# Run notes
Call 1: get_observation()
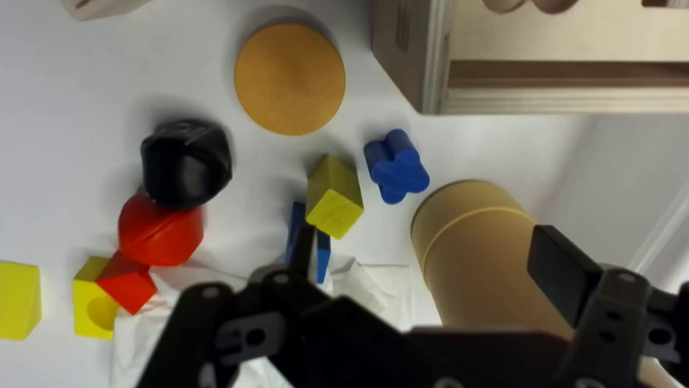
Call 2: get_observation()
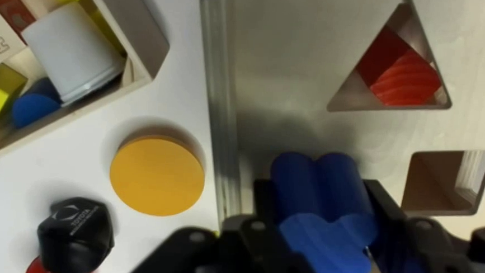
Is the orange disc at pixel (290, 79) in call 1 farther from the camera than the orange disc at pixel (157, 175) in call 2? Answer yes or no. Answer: no
